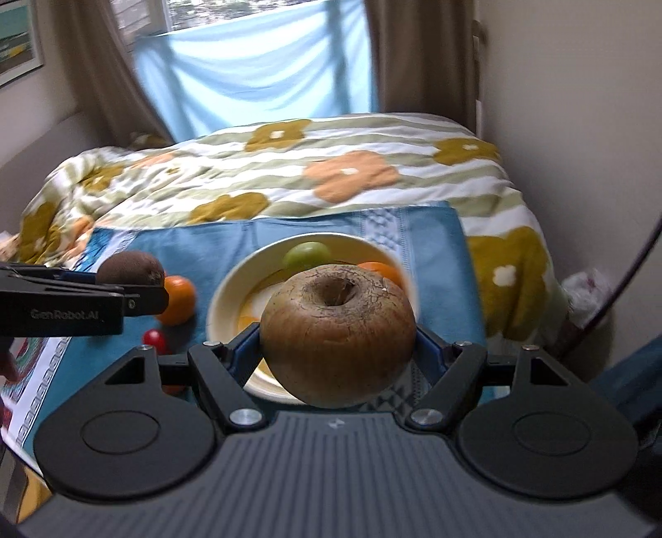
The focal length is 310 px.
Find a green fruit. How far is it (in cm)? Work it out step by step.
Position in the image: (309, 255)
Opposite edges: (283, 262), (329, 249)
Apparent span = sqrt((329 - 283)^2 + (262 - 249)^2) = 48 px
Actual span ≈ 4.9 cm
Depth = focal length * actual span / apparent span = 310 * 4.9 / 48 = 31.6 cm
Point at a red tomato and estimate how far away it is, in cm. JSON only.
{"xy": [155, 339], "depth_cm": 27.6}
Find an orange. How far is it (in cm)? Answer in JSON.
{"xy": [180, 288], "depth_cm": 30.7}
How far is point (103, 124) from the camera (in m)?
1.364
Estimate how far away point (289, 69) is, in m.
1.374
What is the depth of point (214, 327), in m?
0.274
